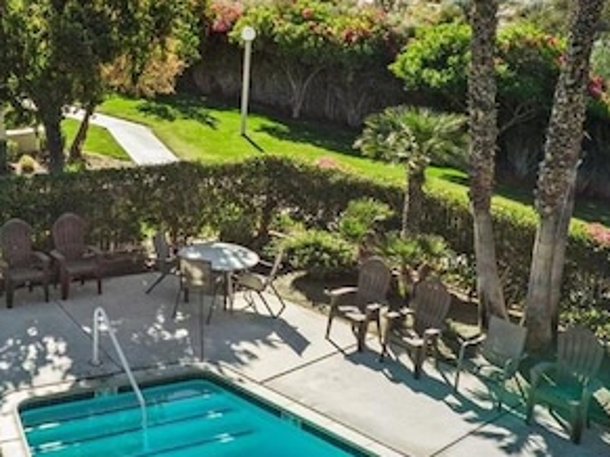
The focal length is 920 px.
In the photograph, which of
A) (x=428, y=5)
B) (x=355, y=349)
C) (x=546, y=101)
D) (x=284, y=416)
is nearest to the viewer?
(x=284, y=416)

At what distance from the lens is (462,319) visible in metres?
16.2

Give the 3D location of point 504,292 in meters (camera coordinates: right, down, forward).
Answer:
(3.43, 1.10, 16.39)

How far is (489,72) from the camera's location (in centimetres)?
1430

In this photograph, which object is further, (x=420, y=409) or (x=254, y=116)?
(x=254, y=116)

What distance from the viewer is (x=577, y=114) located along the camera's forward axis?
13.7 metres

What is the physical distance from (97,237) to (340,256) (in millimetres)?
4655

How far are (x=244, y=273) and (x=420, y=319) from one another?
328 cm

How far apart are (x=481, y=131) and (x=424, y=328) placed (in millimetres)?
3206

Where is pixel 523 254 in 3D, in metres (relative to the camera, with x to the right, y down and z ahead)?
(3.66, 0.44, 15.99)

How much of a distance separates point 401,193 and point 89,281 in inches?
244

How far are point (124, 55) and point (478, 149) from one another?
8524mm

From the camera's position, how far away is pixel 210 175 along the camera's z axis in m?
18.4

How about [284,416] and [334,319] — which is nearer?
[284,416]

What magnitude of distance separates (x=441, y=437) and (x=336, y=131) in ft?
67.1

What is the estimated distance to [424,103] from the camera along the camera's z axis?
28.6 metres

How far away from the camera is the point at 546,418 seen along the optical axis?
42.7 ft

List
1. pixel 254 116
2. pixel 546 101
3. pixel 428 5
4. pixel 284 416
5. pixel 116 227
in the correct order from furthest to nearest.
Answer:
pixel 428 5
pixel 254 116
pixel 546 101
pixel 116 227
pixel 284 416

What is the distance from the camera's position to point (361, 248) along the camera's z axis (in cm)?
1746

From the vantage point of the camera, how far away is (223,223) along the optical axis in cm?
1865

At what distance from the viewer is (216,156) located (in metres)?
26.6

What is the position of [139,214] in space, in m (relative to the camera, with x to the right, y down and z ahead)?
(-3.22, -0.26, 17.69)

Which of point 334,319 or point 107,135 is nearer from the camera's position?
point 334,319
